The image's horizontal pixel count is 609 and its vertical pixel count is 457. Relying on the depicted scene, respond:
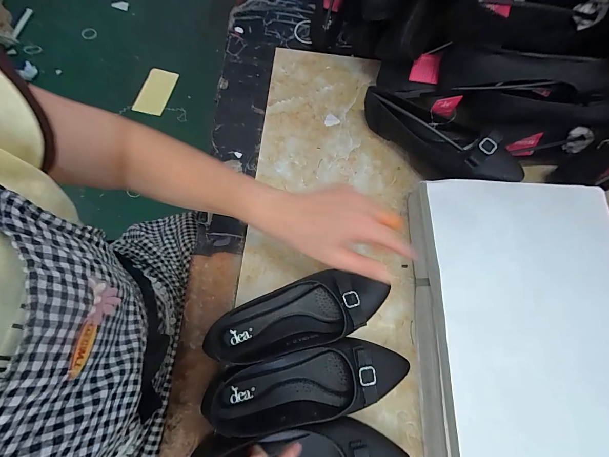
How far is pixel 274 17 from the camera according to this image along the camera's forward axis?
62.8 centimetres

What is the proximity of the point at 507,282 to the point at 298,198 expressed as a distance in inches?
11.51

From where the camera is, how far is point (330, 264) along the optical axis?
0.30m

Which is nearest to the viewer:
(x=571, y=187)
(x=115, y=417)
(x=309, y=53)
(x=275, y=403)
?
(x=115, y=417)

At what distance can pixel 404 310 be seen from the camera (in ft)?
1.41

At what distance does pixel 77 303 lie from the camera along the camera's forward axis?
217mm

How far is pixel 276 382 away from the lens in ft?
1.23

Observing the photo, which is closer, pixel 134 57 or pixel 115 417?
pixel 115 417

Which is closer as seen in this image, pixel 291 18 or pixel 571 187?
pixel 571 187

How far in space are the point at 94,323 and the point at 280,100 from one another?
1.487ft

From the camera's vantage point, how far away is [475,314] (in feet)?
1.21

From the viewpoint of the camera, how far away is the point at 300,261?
438mm

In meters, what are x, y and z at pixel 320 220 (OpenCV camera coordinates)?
(0.016, -0.008, 0.285)

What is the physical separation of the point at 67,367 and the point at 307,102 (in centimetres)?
50.1

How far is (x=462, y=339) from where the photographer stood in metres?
0.36

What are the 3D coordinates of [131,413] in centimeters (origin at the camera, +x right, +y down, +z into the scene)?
(-16.6, 17.7, 28.3)

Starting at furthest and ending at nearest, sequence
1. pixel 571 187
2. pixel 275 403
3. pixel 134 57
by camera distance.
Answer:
pixel 134 57 → pixel 571 187 → pixel 275 403

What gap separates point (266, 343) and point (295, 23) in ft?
2.06

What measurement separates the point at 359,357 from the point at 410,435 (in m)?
0.13

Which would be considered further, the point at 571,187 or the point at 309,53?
the point at 309,53

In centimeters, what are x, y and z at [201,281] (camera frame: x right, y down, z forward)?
(-15.2, 7.8, 43.3)

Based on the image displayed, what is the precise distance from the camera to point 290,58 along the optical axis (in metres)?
0.57

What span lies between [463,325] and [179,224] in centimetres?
49.1
